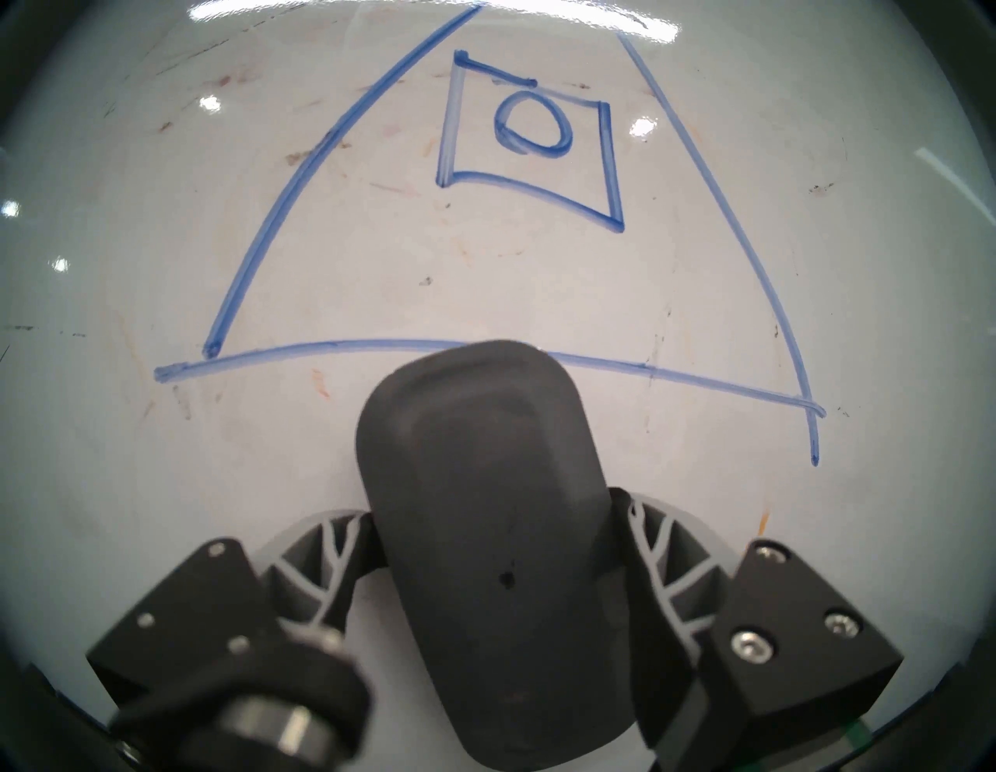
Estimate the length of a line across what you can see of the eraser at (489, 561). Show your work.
Physical size ≈ 5.9 cm
Endpoints: (398, 595), (615, 516)
Size in pixels = √((615 - 398)² + (595 - 516)²) = 231 px
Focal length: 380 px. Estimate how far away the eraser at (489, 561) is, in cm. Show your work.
Depth = focal length · physical size / size in pixels = 380 · 5.9 / 231 = 9.7 cm
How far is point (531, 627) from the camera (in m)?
0.09
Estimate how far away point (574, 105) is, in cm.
12.3
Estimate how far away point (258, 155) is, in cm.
10.7
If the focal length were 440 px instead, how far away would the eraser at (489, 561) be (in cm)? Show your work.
Depth = focal length · physical size / size in pixels = 440 · 5.9 / 231 = 11.2 cm
